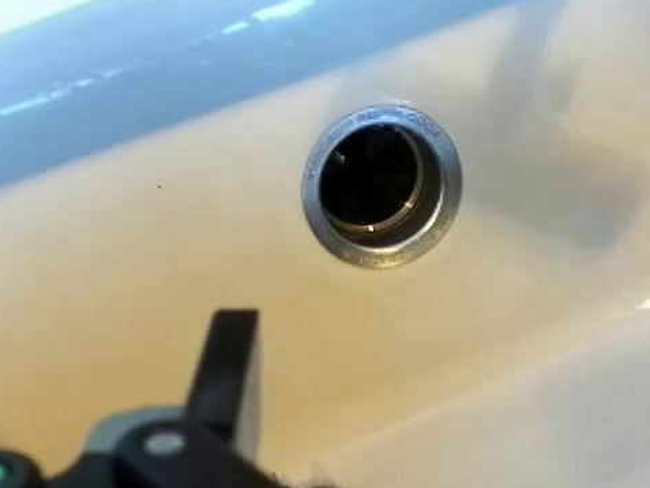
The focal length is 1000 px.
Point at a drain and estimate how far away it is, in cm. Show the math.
Location: (380, 186)
Edge pixels: (381, 105), (381, 266)
Apparent size = 266 - 105 = 161 px
True size ≈ 11.3 cm
Distance from the camera = focal length * true size / apparent size = 1000 * 11.3 / 161 = 70.2 cm
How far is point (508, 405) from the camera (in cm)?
74.1
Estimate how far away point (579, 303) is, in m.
0.744
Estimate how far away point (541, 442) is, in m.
0.732
